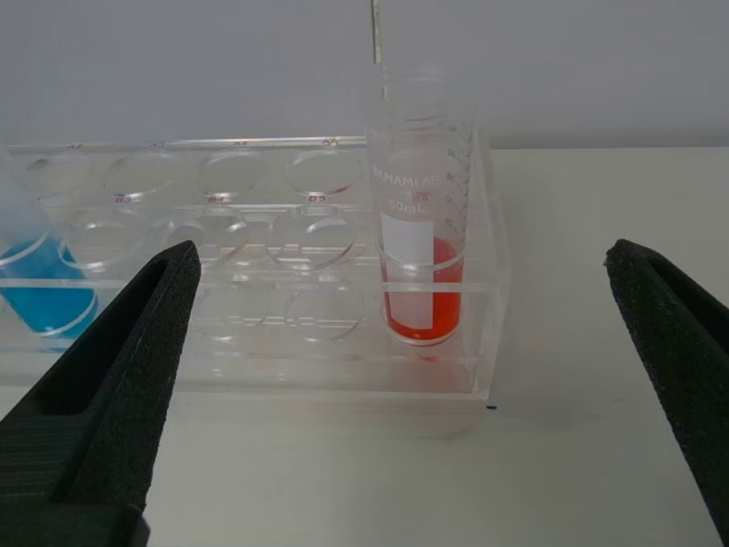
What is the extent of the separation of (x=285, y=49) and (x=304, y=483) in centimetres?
23.2

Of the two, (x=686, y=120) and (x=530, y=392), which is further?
(x=686, y=120)

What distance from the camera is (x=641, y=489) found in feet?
0.673

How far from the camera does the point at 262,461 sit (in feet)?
0.728

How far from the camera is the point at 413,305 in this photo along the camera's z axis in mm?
177

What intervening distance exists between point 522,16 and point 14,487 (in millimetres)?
300

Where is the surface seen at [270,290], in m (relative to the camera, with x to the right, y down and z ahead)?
(-0.045, 0.008, 0.250)

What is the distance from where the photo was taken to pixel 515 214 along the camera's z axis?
290 mm

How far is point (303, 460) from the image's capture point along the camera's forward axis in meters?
0.221

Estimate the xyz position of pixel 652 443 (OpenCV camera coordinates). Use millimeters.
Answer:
(120, 71, 216)

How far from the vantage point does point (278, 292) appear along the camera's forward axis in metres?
0.250

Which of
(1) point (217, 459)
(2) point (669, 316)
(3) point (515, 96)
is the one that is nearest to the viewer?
(2) point (669, 316)

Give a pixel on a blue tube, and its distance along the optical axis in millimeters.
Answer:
[5, 251], 181 millimeters

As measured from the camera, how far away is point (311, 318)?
0.826 ft

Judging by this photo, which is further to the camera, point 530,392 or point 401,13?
point 401,13

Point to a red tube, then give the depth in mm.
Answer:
(421,251), 156 mm

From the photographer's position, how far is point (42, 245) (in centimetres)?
19.1

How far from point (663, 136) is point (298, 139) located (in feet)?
0.758

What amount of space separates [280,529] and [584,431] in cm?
13.2
